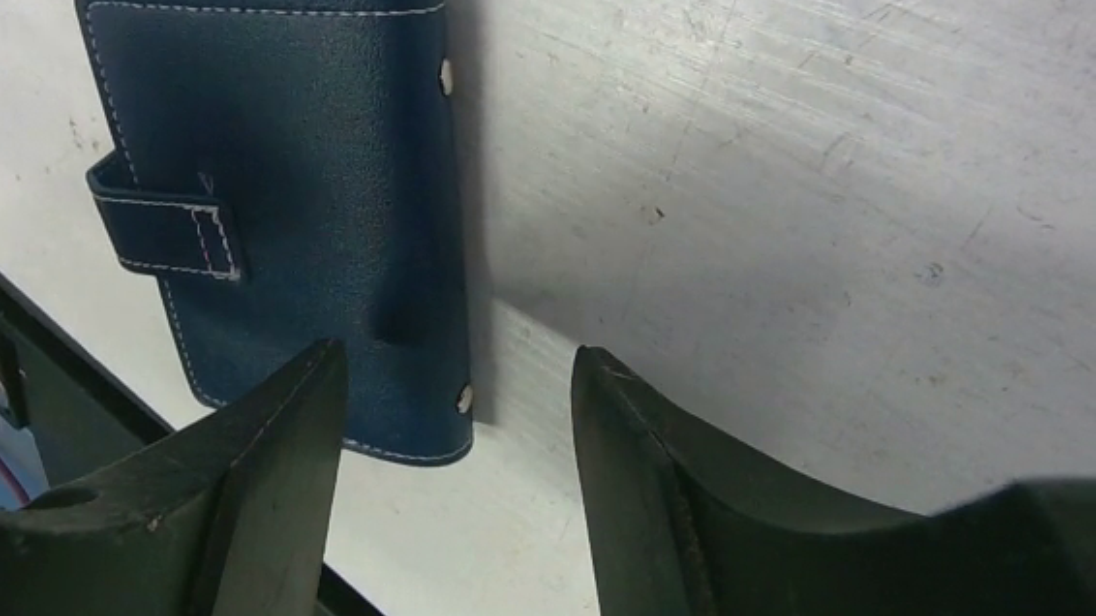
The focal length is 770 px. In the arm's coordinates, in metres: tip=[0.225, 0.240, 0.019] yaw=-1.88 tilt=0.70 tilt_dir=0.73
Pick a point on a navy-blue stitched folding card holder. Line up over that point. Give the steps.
Navy-blue stitched folding card holder: at (279, 181)
Going straight down, the gripper lands at: (511, 315)
Offset right in the picture: about -0.037 m
Offset up in the picture: about 0.030 m
Picture right, in the arm's axes = (cos(yaw), sin(yaw)) = (cos(-1.88), sin(-1.88)) = (-0.304, -0.953)
Picture up, in the arm's axes = (-sin(yaw), cos(yaw)) = (0.953, -0.304)
Move = offset right * picture right + offset up * picture up = -0.037 * (-0.304, -0.953) + 0.030 * (0.953, -0.304) = (0.040, 0.026) m
Goal = tip + move = (0.225, 0.240) + (0.040, 0.026) = (0.265, 0.266) m
Distance to move = sqrt(0.040^2 + 0.026^2) = 0.048 m
Already lined up (within 0.02 m)? 0.048 >= 0.02, so no
